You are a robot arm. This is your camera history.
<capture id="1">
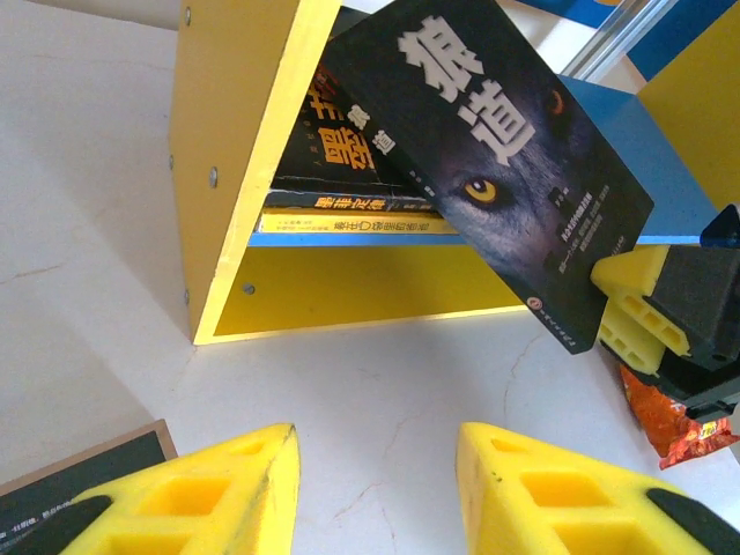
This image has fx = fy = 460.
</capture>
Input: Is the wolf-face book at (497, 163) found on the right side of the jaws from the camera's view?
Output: yes
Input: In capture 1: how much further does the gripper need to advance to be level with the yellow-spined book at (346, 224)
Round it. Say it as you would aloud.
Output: six inches
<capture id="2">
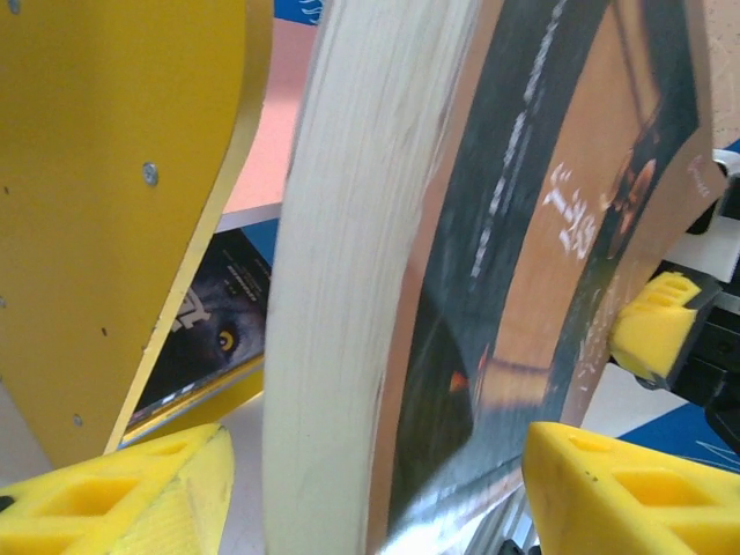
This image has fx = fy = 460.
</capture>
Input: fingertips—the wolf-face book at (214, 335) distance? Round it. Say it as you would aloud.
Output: fourteen inches
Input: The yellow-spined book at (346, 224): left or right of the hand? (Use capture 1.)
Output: left
